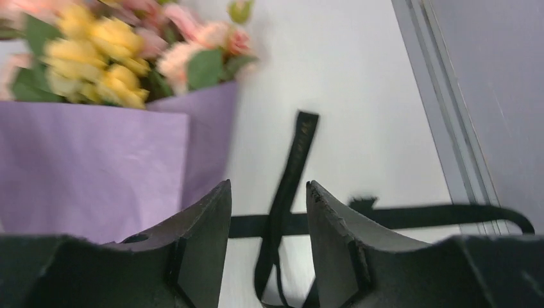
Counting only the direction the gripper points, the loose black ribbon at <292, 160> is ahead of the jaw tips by 11.3 cm.
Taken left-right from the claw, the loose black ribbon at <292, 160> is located 2.6 cm right.
